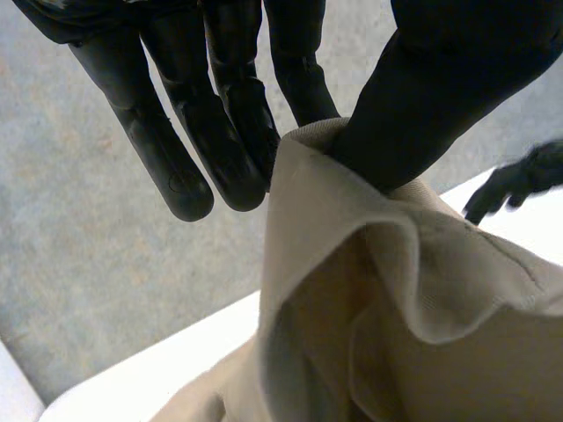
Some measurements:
The spot at pixel (363, 48) closer than the spot at pixel (35, 265)?
Nope.
Is the spot at pixel (500, 133) located more distant from the camera compared to the spot at pixel (355, 49)?
Yep.
Looking at this photo, what's the depth of the spot at pixel (178, 317)? Answer in a sentence.
The distance between the lens and the spot at pixel (178, 317) is 72.3 centimeters.
How far is the spot at pixel (85, 214) from me, looking through this camera? Answer in a sentence.
In this image, the depth of the spot at pixel (85, 214) is roughly 65.3 centimeters.
please estimate depth for the spot at pixel (141, 333)
Answer in a sentence.
Relative to the camera, the spot at pixel (141, 333) sits at a depth of 70.5 centimeters.
